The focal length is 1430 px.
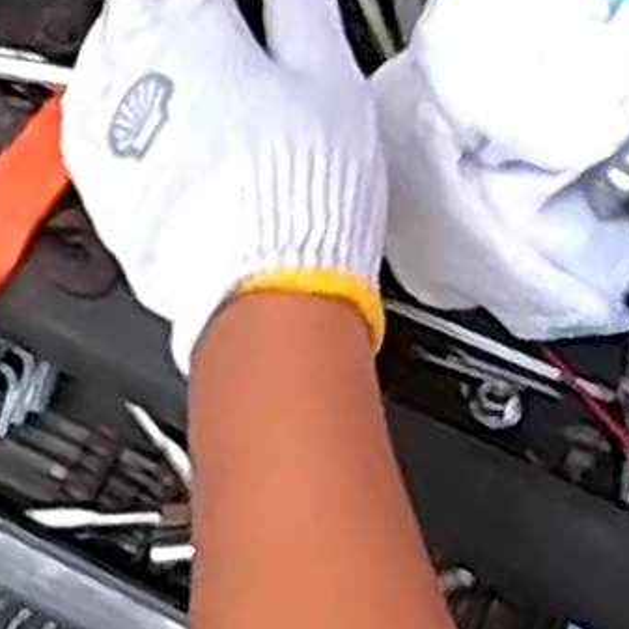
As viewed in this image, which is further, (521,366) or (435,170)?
(521,366)

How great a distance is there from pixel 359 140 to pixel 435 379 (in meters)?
0.163

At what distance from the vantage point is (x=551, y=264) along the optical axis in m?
0.513

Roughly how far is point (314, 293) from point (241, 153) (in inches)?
1.97

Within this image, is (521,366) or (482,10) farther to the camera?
(521,366)

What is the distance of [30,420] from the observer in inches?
28.75

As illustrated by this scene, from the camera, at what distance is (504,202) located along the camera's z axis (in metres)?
0.511

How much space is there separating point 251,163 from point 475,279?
0.128 m

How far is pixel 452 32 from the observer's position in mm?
504

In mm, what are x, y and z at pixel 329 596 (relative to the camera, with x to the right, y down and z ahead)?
(4, 69, 361)

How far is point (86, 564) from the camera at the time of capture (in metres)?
0.677

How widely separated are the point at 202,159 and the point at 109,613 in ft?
1.011

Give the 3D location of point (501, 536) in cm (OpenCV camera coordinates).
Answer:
(6.9, 8.2, 54.3)

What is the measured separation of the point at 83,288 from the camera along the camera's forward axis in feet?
1.833

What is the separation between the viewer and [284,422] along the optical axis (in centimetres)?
39.1

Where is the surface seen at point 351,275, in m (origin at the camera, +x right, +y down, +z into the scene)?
(0.011, -0.011, 0.413)

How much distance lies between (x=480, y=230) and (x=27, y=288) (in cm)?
18.0

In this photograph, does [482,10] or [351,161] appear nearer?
[351,161]

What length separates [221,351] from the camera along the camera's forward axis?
0.411 m

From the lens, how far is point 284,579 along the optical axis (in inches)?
14.28

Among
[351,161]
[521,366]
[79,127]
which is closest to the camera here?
[351,161]

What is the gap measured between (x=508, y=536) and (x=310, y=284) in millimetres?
178

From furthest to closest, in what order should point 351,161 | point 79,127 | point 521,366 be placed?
point 521,366
point 79,127
point 351,161
